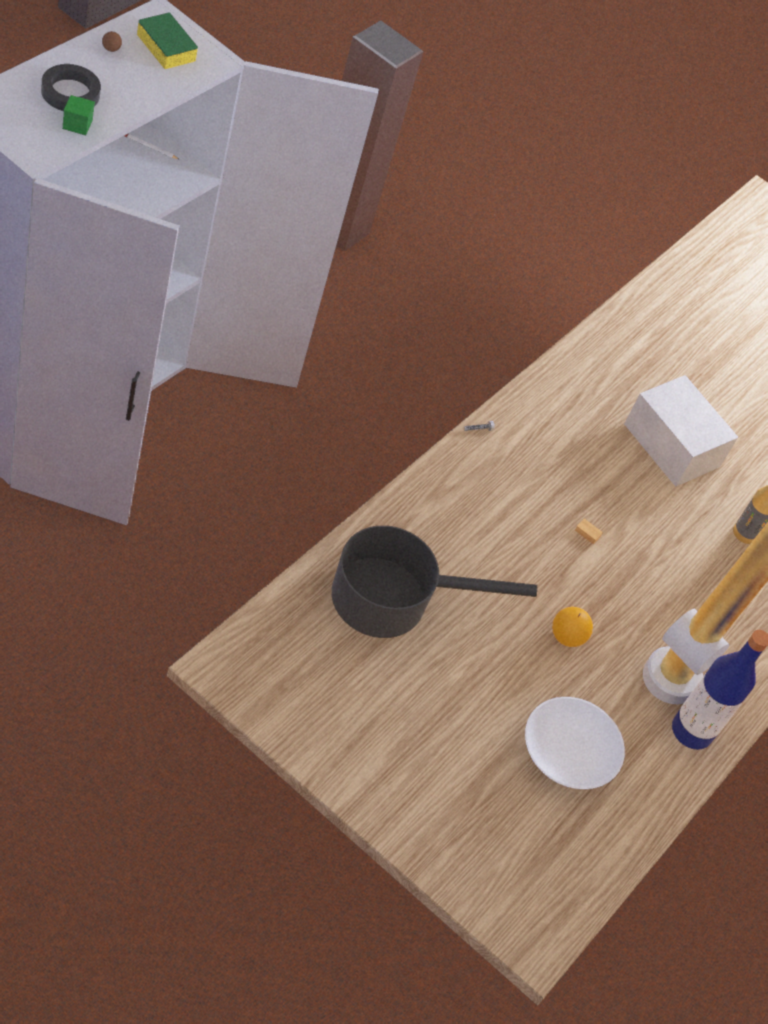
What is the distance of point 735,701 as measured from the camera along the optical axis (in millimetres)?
2778

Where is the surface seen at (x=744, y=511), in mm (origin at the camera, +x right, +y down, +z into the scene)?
(668, -1, 3172)

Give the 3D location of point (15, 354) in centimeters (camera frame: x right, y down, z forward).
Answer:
(-76.8, -32.8, 357.1)

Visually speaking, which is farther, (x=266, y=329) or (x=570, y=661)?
(x=266, y=329)

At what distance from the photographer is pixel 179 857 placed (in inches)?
136.74

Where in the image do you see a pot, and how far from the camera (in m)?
[396, 581], 2.971 m

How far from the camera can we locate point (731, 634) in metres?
3.069

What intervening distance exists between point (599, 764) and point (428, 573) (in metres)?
0.431

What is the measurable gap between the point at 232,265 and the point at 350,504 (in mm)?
631

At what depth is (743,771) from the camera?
3.896 meters

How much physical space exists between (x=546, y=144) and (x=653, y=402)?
201.0 centimetres

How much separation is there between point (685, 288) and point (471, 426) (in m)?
0.672

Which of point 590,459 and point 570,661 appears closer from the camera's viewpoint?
point 570,661

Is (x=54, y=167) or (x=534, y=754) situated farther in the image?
(x=54, y=167)

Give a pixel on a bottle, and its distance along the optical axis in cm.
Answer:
(719, 694), 277.3 cm

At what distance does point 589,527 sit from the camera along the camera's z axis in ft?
10.248

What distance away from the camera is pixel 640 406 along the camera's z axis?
3.253 metres

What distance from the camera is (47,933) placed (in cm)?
332.1

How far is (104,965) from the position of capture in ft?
10.855
